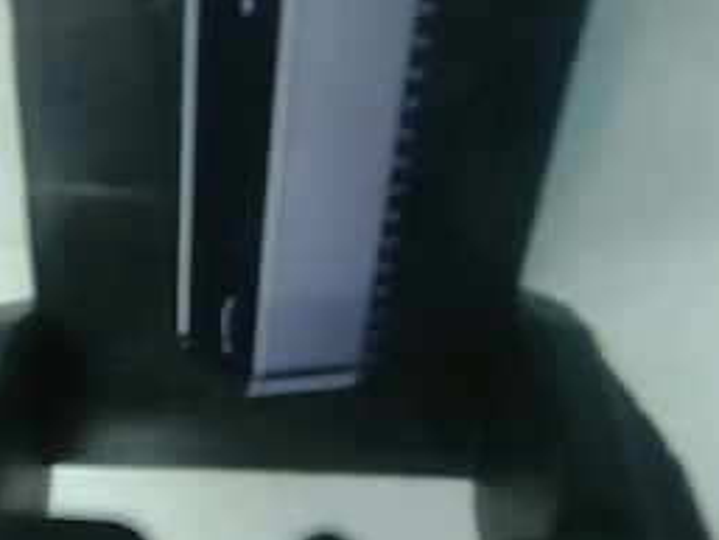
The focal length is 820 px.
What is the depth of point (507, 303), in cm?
9.6
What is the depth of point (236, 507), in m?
0.14
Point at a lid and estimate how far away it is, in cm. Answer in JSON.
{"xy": [311, 43], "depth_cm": 7.9}
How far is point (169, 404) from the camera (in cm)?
10.1
